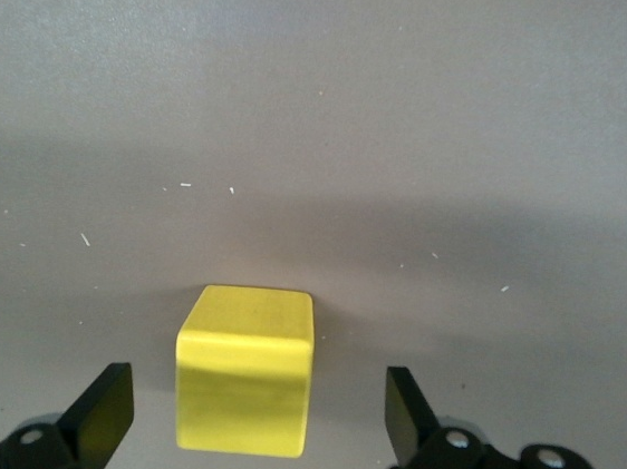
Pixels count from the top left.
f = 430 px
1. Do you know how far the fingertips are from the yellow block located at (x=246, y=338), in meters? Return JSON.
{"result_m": 0.020}
